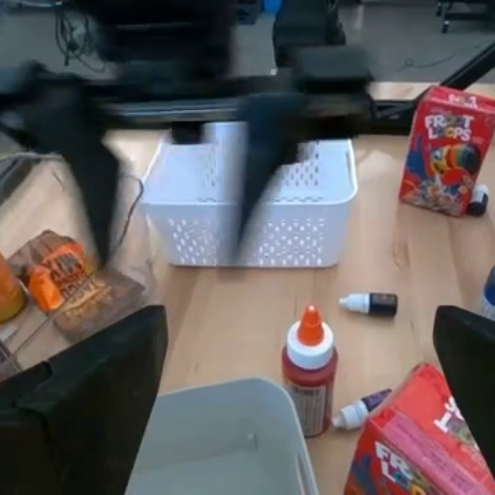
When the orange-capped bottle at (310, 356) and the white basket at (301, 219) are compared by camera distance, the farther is the white basket.
